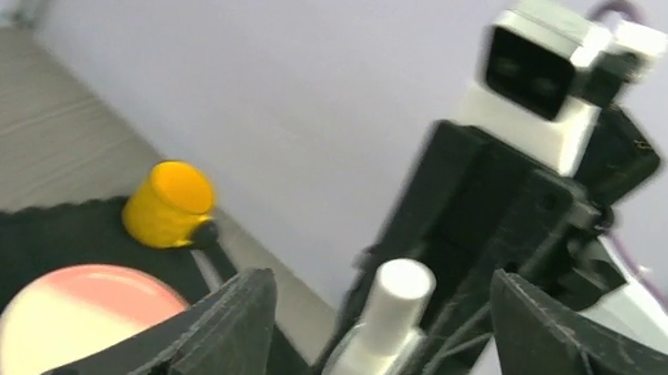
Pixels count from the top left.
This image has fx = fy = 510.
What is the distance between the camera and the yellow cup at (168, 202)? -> From where the picture was taken, the yellow cup at (168, 202) is about 612 mm away.
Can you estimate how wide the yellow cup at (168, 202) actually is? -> Side to side, the width of the yellow cup at (168, 202) is about 110 mm.
